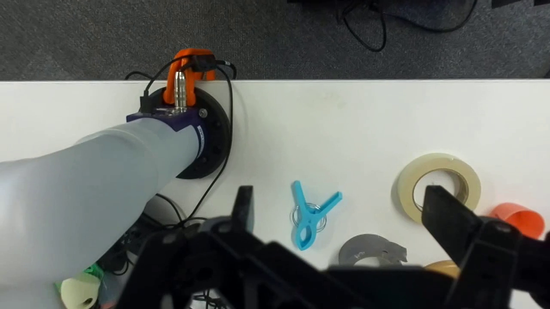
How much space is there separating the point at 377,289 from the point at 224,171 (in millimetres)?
478

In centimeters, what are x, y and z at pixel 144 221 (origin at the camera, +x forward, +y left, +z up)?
(56.7, 23.7, -12.0)

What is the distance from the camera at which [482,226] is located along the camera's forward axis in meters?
0.12

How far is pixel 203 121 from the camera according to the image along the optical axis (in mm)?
505

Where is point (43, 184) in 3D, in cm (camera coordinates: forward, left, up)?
(22.1, 16.3, -2.1)

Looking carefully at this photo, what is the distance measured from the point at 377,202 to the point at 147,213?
41.6 centimetres

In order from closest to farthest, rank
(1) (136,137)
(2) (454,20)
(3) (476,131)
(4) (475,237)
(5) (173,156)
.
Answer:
(4) (475,237) < (1) (136,137) < (5) (173,156) < (3) (476,131) < (2) (454,20)

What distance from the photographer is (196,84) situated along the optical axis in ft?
1.67

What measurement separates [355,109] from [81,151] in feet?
1.23

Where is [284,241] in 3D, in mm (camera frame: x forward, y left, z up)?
(574, -15, -158)

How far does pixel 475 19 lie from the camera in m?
1.11

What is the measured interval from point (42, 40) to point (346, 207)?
145.8cm

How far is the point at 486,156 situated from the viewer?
489 mm

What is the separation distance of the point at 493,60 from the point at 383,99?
3.081ft

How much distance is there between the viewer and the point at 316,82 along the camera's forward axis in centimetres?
49.1

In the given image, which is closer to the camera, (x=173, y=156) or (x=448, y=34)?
(x=173, y=156)

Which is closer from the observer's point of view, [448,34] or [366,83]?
[366,83]

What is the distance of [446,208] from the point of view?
13.7cm

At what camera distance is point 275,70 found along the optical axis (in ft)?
4.08

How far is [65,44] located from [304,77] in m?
1.00

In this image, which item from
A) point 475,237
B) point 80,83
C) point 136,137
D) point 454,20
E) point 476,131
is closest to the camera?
point 475,237

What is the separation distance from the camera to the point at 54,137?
57.1 centimetres

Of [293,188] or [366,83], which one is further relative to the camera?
[293,188]
